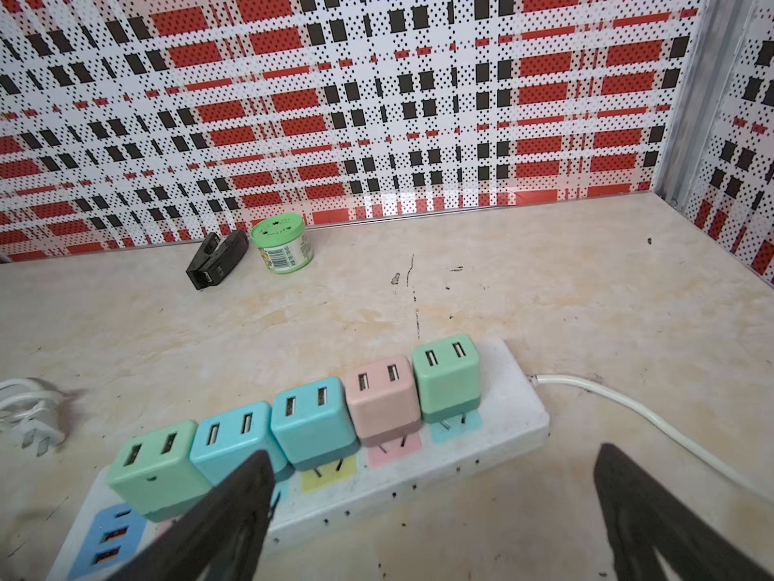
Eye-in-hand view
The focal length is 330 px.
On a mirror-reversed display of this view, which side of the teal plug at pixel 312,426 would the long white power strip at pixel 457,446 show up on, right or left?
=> Left.
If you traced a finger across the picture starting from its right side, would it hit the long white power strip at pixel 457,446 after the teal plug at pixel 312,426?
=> No.
